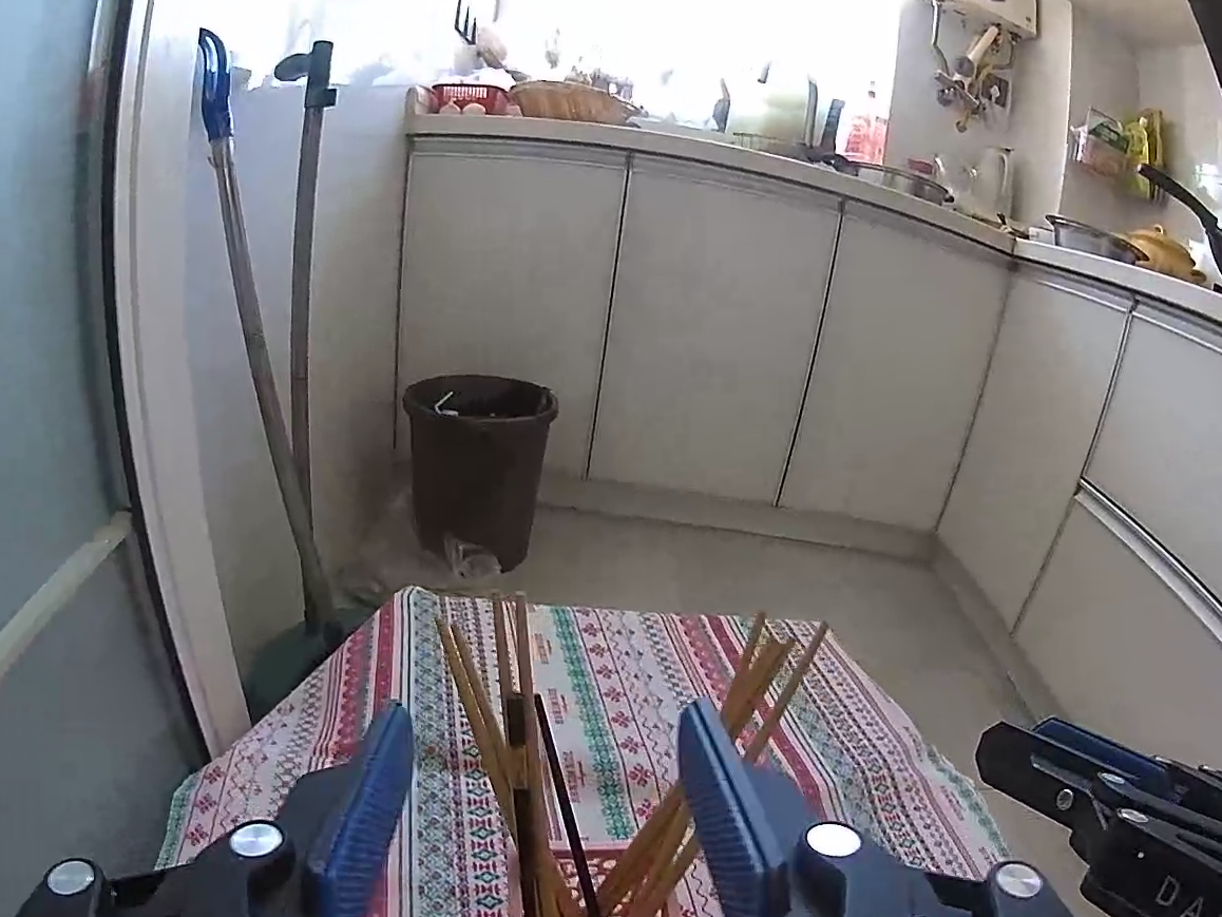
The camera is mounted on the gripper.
In image coordinates, must the dark bin at [476, 431] move up or down to reach the basket at [540, 97]?
=> Up
Can you confirm whether the dark bin at [476, 431] is narrower than 29 centimeters?
=> Yes
